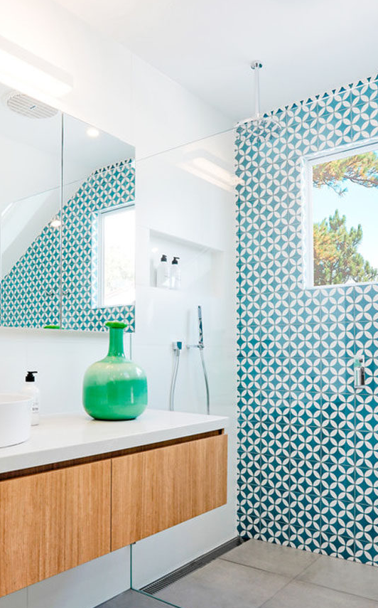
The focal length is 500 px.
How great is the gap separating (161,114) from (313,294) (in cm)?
136

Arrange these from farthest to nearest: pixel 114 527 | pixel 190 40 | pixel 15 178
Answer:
pixel 190 40, pixel 15 178, pixel 114 527

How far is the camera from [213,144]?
270 centimetres

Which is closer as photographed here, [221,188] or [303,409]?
[303,409]

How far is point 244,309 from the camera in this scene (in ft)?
8.36

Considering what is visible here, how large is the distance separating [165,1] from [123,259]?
1123mm

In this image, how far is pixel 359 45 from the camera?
2710 millimetres

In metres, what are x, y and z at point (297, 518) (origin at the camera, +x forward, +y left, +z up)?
(2.22, -0.50, -0.99)

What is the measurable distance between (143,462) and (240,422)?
983mm

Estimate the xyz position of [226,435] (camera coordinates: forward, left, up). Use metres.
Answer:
(2.05, -0.16, -0.56)

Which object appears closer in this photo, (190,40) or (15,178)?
(15,178)

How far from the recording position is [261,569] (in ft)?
7.30

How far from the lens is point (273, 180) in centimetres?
253

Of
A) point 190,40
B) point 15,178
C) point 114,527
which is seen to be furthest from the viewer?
point 190,40

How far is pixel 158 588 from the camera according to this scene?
7.34 ft

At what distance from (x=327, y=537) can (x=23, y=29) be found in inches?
97.3

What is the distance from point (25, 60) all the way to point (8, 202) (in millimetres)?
540

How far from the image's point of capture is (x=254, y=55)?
9.07ft

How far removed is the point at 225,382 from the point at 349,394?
68 centimetres

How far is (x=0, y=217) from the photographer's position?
1934 mm

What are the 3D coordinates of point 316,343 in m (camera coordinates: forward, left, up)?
(2.19, -0.56, -0.18)

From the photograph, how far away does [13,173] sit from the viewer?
2.02m

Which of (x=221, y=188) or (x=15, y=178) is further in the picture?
(x=221, y=188)
